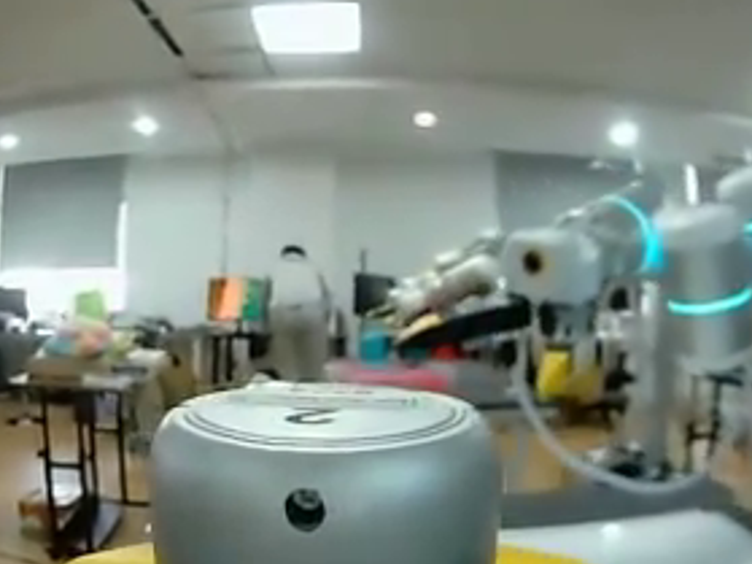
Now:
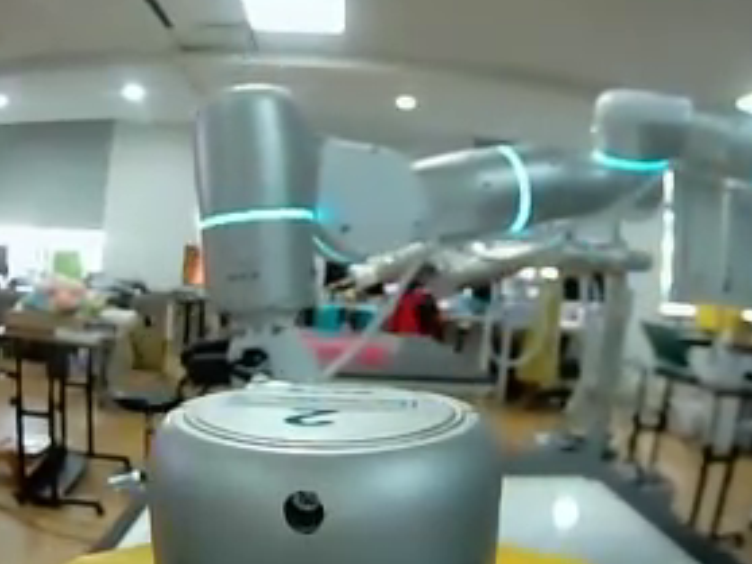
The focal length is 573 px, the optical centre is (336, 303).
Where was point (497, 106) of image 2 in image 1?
[515, 117]
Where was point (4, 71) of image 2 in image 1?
[12, 109]
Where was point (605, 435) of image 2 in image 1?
[661, 448]
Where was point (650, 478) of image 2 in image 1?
[712, 488]
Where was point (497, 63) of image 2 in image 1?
[516, 72]
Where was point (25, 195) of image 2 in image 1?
[42, 236]
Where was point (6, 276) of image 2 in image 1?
[26, 319]
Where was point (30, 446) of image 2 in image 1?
[61, 497]
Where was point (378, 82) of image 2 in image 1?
[395, 99]
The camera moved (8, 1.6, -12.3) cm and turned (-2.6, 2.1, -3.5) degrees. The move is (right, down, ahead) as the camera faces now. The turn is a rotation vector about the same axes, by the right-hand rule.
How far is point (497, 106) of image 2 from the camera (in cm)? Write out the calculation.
Match in image 1: (515, 117)
Lens distortion: too large to triangulate
Depth by eye ≈ 443.8 cm
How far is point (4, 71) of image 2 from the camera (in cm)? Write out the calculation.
Match in image 1: (12, 109)
Lens distortion: too large to triangulate
Depth by eye ≈ 374.7 cm
